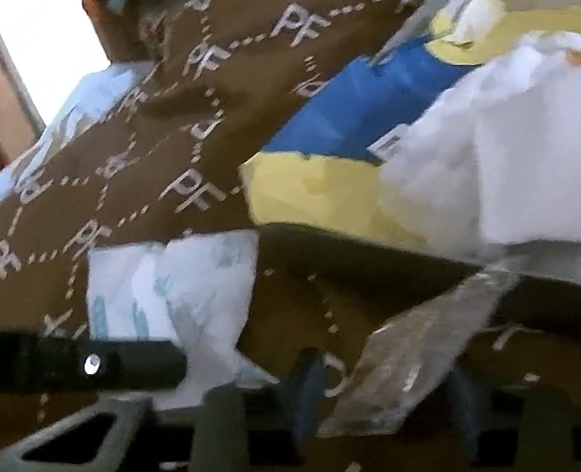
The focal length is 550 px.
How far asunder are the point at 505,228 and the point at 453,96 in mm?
89

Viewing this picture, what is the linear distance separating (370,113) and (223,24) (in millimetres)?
184

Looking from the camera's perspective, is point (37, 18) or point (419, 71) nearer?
point (419, 71)

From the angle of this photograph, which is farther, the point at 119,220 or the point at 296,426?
the point at 119,220

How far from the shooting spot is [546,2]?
0.350 m

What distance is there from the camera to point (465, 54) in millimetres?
341

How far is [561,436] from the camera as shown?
71 millimetres

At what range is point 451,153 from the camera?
22.9 cm

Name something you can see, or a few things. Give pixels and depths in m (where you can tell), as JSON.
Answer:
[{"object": "colourful printed bag", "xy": [360, 118], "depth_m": 0.295}, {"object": "clear crinkled plastic bag", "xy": [419, 347]}]

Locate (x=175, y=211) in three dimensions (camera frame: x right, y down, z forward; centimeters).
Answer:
(-6.7, -1.4, 31.7)

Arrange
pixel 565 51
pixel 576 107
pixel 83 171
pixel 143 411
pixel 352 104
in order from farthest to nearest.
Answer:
pixel 83 171 > pixel 352 104 > pixel 565 51 > pixel 576 107 > pixel 143 411

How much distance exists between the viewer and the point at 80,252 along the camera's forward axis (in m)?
0.314

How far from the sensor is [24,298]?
0.299 m

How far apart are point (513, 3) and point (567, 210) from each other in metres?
0.261

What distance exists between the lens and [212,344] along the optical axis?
210mm

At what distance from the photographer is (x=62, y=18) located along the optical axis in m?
0.669

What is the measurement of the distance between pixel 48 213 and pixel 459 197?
0.901 ft

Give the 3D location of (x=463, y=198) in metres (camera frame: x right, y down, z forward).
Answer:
(0.068, -0.015, 0.213)
